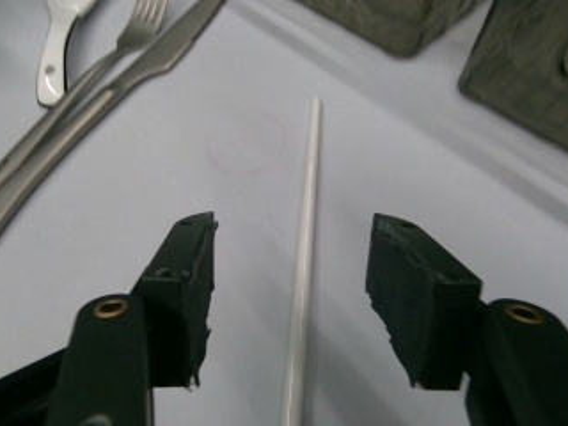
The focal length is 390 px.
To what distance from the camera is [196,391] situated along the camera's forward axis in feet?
0.44

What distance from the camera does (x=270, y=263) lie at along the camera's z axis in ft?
0.51

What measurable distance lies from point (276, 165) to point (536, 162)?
0.11 meters

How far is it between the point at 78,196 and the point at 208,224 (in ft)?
0.38

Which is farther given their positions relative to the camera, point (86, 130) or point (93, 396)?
point (86, 130)

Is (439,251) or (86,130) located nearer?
(439,251)

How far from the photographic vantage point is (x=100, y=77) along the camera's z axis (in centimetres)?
21.3

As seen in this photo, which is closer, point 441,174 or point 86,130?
point 441,174

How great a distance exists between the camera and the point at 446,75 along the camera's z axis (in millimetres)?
202

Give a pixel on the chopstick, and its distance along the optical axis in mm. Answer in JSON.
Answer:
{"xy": [306, 205], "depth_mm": 169}

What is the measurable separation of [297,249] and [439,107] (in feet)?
0.33

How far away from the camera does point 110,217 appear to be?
0.557ft

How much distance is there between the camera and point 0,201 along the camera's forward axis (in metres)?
0.17

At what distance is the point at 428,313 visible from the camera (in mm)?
73

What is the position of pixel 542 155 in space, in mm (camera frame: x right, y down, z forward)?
(111, -25, 176)

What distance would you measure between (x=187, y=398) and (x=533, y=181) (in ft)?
0.54

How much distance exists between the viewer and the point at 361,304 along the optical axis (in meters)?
0.15

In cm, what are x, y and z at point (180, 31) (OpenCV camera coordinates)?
(-6.3, -10.9, 22.7)
